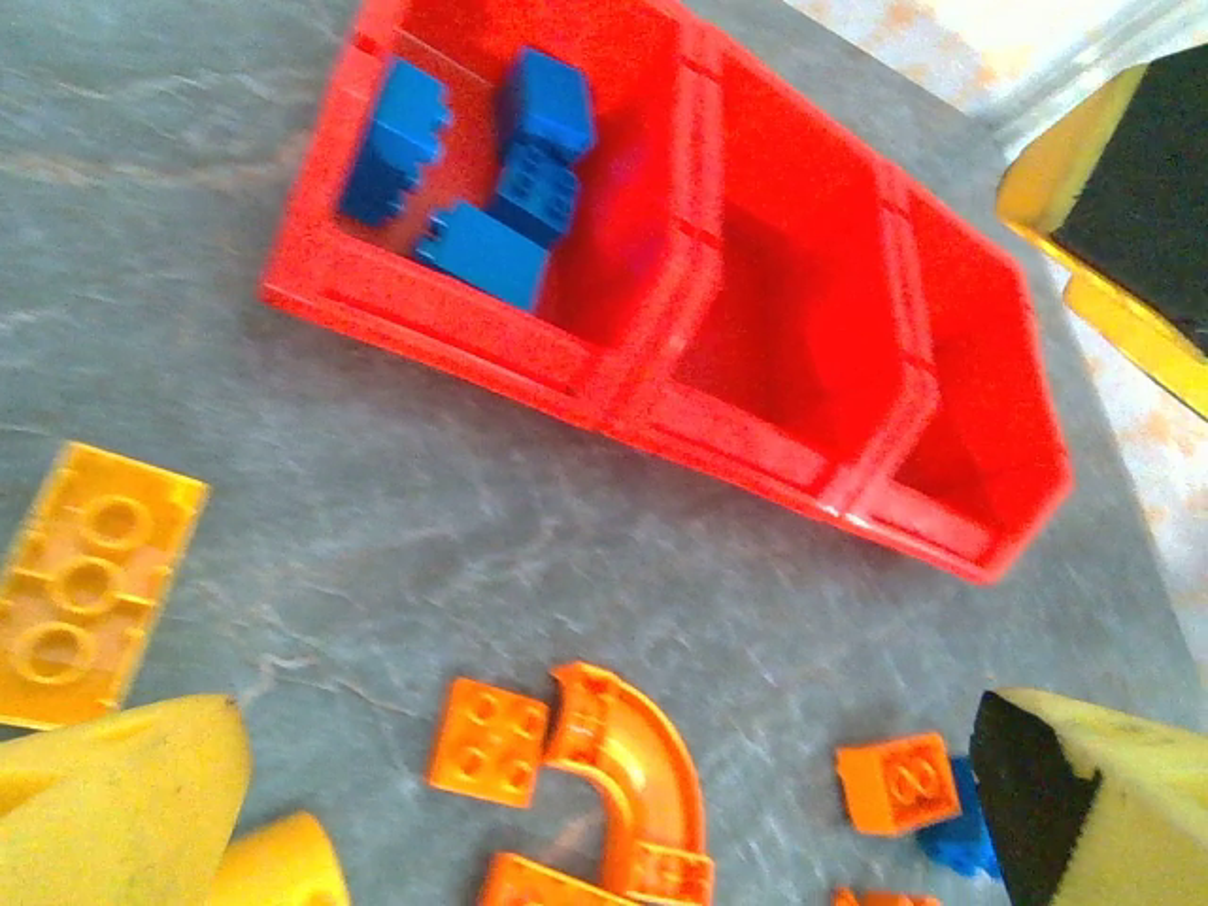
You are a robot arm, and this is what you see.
1. Let's figure out how wide the small block at pixel <493, 731> is. A rough figure will do. Write numbers in words.
Three centimetres.
2. Tell me the distance from the camera to the blue brick at pixel <467, 244>. A rough figure will do. Write numbers in words.
Twenty-six centimetres.
3. How far into the scene is the yellow lego at pixel <102, 538>, counting from the camera? A rough figure will do. Write numbers in words.
Eighteen centimetres.
4. How far does the small block at pixel <493, 731> sit from the yellow lego at pixel <102, 538>? A rough figure will do. Write numbers in words.
Twelve centimetres.
5. Work out how far the small block at pixel <493, 731> is from the camera's viewpoint. A rough figure will do. Write numbers in words.
Twenty-three centimetres.
